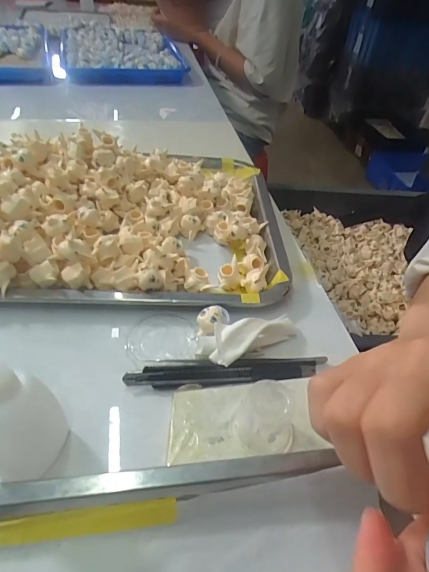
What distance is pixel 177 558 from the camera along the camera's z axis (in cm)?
19.2

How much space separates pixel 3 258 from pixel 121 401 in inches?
5.70

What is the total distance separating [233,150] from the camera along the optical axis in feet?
2.407

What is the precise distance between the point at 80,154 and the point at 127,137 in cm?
29.7

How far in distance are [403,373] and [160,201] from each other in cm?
28.7

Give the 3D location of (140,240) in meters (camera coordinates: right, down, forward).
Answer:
(-0.066, -0.041, 0.338)

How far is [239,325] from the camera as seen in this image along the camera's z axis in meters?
0.273

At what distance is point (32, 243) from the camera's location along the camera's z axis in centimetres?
30.3

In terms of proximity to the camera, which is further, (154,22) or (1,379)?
(154,22)

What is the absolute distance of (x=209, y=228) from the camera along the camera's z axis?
383 millimetres

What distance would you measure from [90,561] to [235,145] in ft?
2.202

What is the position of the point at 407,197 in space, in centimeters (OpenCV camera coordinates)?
(39.3, -18.0, 76.9)

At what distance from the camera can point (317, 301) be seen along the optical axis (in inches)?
13.49

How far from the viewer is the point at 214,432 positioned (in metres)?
0.233

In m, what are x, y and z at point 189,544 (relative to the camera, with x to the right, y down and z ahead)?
(-0.013, 0.135, 0.197)

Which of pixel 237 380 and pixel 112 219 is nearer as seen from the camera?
pixel 237 380

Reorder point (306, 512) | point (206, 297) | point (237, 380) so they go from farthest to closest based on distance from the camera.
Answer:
1. point (206, 297)
2. point (237, 380)
3. point (306, 512)

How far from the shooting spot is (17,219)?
31.9cm

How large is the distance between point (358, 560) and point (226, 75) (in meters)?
1.133

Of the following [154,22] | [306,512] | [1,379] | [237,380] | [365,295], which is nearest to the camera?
[1,379]

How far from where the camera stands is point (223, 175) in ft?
1.475

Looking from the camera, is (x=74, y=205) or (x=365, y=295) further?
(x=365, y=295)
